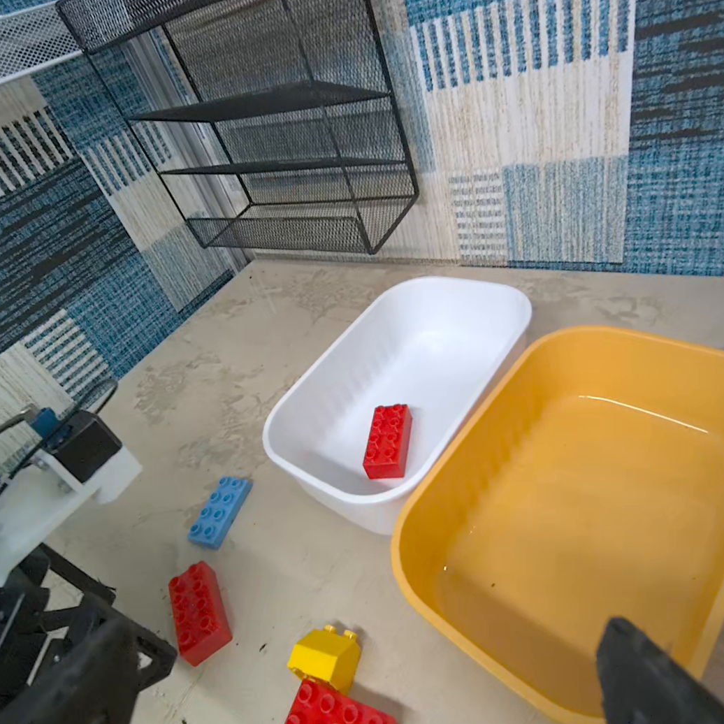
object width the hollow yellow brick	40 mm.
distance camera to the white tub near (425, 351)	507 mm.
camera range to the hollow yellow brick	290 mm.
